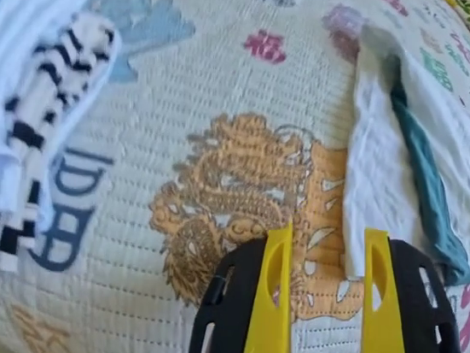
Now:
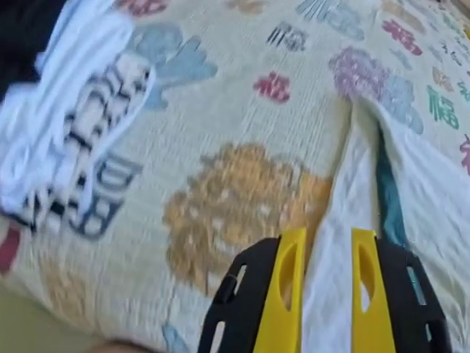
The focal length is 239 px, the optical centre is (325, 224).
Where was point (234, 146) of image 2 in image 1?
[228, 118]
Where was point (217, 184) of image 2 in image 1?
[213, 168]
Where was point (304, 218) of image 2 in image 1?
[323, 198]
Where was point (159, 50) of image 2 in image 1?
[124, 13]
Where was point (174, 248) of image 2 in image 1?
[172, 261]
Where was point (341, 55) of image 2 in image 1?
[333, 13]
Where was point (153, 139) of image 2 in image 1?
[124, 120]
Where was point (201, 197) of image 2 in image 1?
[196, 187]
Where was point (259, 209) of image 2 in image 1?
[271, 194]
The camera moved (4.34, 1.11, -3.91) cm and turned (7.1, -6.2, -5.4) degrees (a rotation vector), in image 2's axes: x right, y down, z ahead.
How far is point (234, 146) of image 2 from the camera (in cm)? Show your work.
Same point in image 1: (228, 118)
Lens distortion: too large to triangulate
Depth by eye ≈ 23.0 cm
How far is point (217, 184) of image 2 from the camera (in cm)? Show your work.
Same point in image 1: (213, 168)
Lens distortion: too large to triangulate
Depth by eye ≈ 21.4 cm
